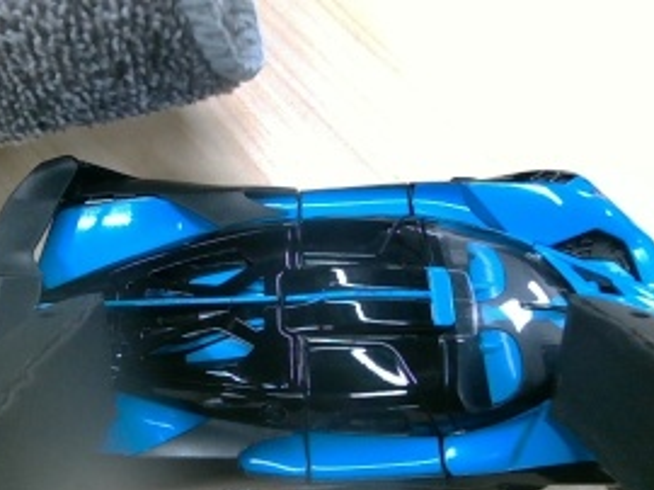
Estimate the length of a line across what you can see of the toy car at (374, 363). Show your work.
Real span ≈ 6.1 cm
Endpoints: (374, 480), (376, 187)
Span in the image = √((376 − 374)² + (480 − 187)²) = 293 px
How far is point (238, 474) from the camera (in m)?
0.09
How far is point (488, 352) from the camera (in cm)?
10.1
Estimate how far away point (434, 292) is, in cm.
9.5
